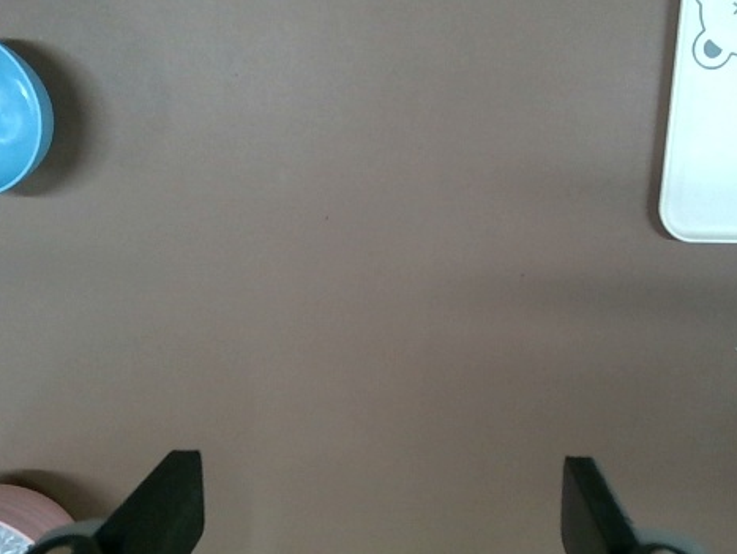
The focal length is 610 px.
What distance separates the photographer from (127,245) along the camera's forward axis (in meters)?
0.587

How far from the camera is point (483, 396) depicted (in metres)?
0.601

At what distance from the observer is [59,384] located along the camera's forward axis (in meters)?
0.628

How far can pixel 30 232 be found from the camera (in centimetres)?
59.0

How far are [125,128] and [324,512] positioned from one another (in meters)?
0.421

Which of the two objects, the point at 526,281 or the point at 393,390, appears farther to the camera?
the point at 393,390

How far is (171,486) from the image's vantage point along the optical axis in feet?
0.457

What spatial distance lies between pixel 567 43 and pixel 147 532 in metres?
0.511

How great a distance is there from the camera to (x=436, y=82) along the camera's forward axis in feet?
1.739

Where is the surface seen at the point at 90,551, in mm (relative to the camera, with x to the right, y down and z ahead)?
(-49, 49, 115)

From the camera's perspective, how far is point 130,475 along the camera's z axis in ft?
2.127

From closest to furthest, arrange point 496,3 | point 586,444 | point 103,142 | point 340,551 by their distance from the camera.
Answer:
point 496,3, point 103,142, point 586,444, point 340,551

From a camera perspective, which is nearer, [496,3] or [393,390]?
[496,3]

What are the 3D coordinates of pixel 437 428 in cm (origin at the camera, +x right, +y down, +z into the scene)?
(7.0, 15.1, 61.2)

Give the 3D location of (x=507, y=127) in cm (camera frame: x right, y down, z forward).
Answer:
(12.5, -13.4, 53.5)

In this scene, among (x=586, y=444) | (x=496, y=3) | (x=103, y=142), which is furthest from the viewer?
(x=586, y=444)

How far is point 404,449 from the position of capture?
0.620 metres

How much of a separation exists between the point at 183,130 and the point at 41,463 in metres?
0.371

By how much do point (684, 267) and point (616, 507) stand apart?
500mm

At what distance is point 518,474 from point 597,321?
178 millimetres

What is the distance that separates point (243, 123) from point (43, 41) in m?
0.183

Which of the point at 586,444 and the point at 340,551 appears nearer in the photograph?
the point at 586,444

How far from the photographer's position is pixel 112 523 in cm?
12.4
